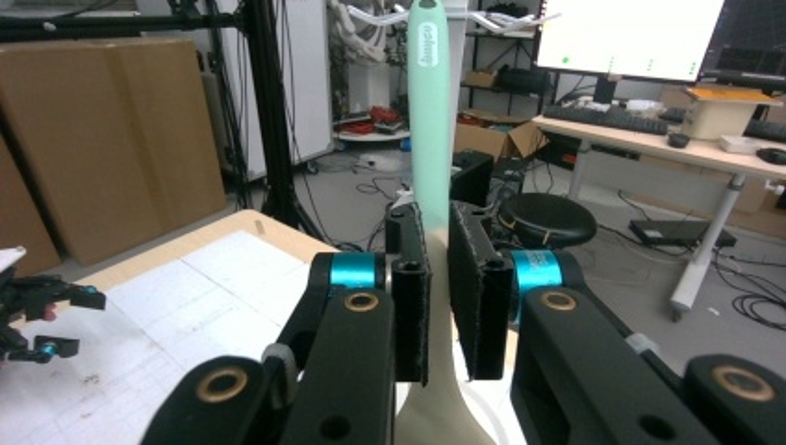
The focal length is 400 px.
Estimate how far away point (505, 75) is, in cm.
302.6
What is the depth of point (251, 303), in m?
0.63
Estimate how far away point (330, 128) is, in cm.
304.4
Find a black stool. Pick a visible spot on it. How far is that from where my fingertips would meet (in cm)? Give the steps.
Where the fingertips would meet: at (424, 245), depth ≈ 11.2 cm
Black stool: at (549, 223), depth ≈ 124.1 cm
Forward = object depth - fingertip depth = 124.1 - 11.2 = 112.9 cm
Right of the fingertips ≈ 47.6 cm
Down from the fingertips ≈ -0.2 cm
Straight-line distance = √(forward² + right² + down²) = √(112.9² + 47.6² + (-0.2)²) = 122.5 cm
